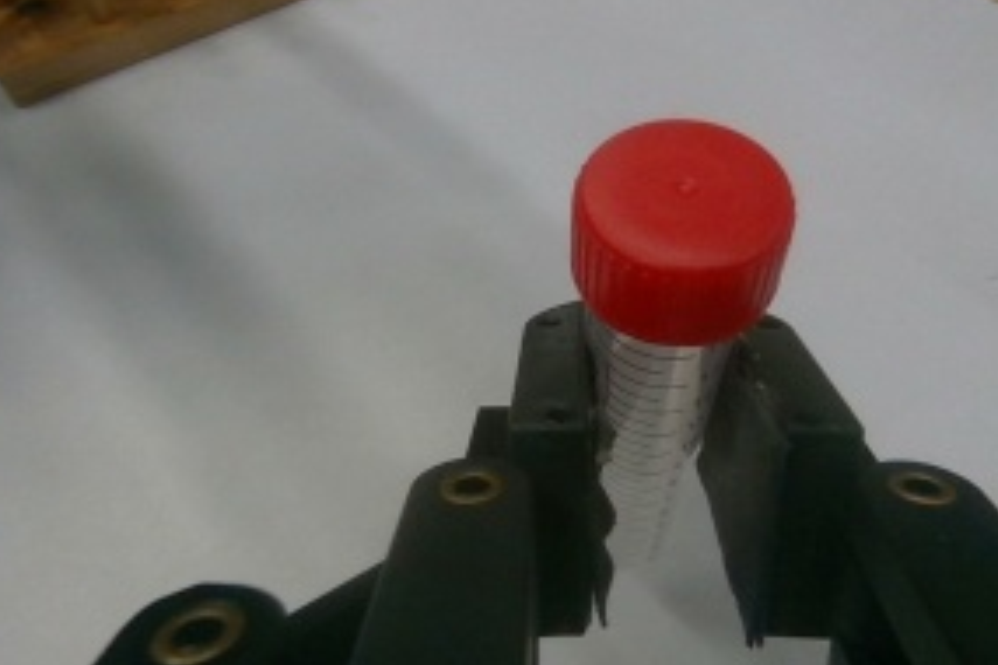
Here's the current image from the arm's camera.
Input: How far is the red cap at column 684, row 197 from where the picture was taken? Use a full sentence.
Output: The red cap at column 684, row 197 has a depth from the camera of 2.5 inches.
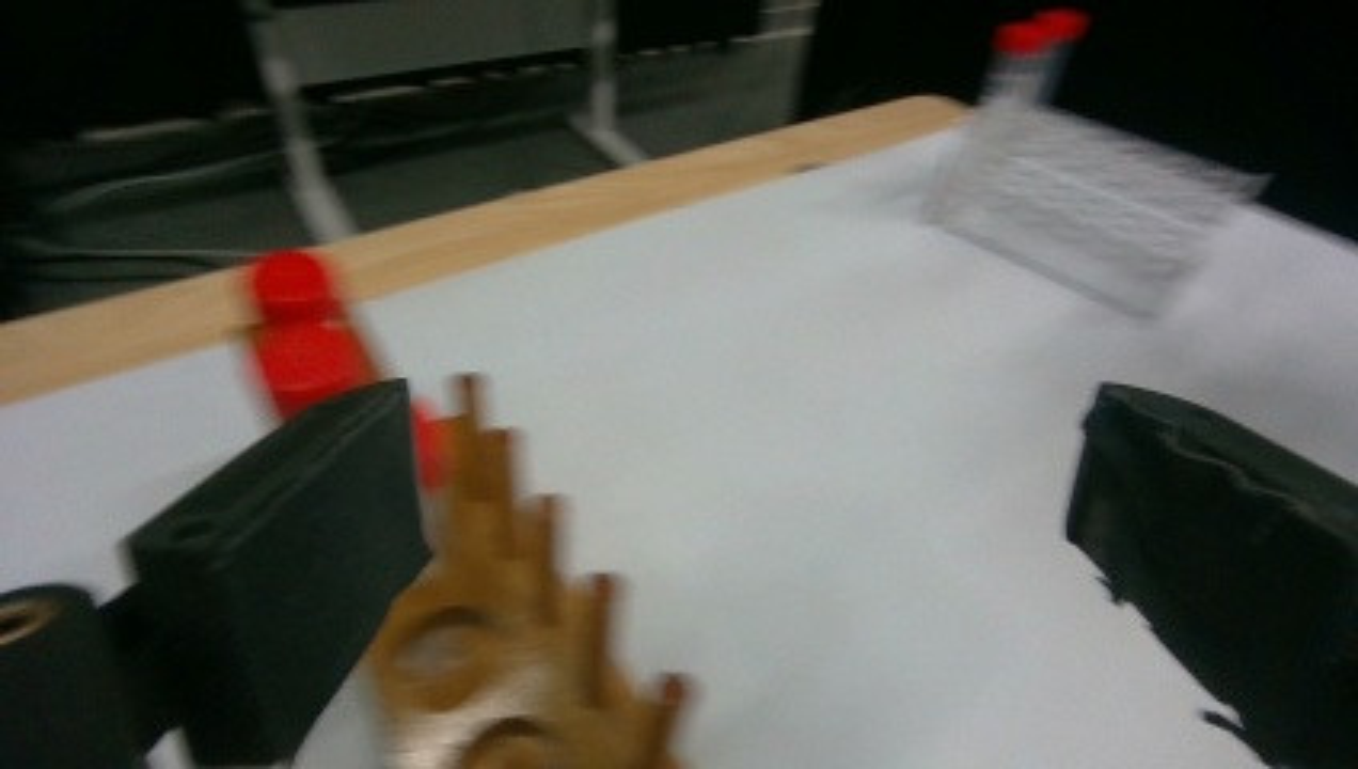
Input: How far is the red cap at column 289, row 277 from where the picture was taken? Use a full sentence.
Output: The red cap at column 289, row 277 has a depth from the camera of 6.3 inches.
